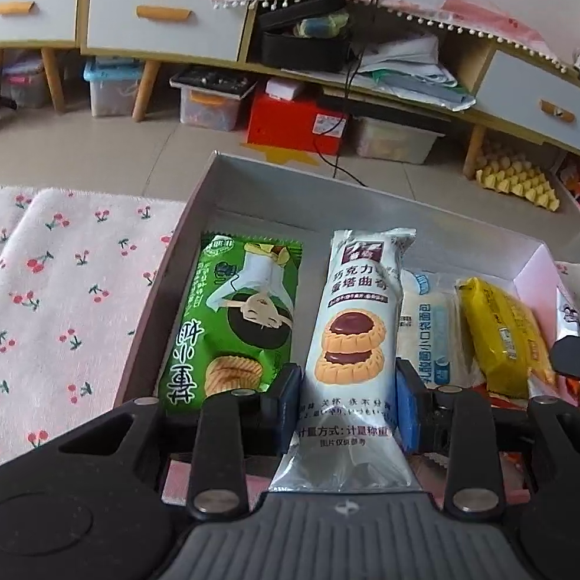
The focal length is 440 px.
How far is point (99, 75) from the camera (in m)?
0.832
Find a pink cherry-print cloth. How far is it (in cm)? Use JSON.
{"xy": [12, 296], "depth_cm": 19.3}
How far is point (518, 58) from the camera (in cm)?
87.8
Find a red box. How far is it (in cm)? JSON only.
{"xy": [297, 123], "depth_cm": 96.0}
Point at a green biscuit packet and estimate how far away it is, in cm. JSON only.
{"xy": [235, 333], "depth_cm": 17.2}
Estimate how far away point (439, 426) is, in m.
0.098
